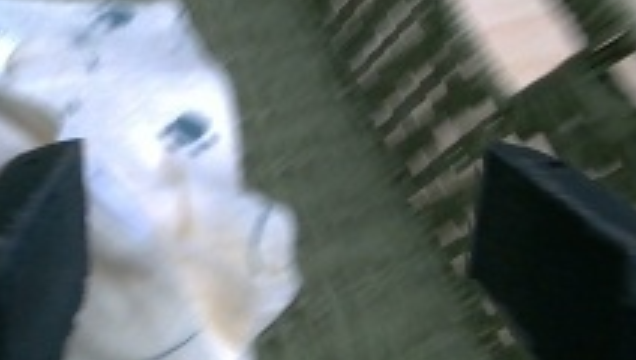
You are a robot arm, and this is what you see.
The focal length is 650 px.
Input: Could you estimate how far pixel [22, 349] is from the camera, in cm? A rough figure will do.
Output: Approx. 7 centimeters
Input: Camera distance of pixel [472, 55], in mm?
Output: Approx. 208 millimeters
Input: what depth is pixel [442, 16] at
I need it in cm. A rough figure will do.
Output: Approx. 21 centimeters
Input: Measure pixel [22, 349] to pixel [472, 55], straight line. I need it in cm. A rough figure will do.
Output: Approx. 17 centimeters
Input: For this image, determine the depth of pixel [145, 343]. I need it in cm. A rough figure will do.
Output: Approx. 16 centimeters
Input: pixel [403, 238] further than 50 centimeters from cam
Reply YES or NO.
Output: NO
